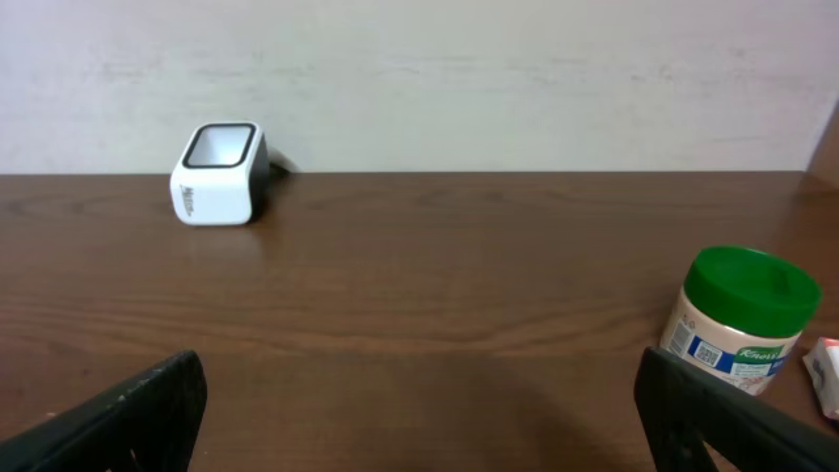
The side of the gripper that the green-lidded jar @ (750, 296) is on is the right.
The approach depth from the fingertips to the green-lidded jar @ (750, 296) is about 0.144 metres.
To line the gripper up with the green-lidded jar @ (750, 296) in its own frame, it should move 0.200 metres to the right and 0.068 metres down.
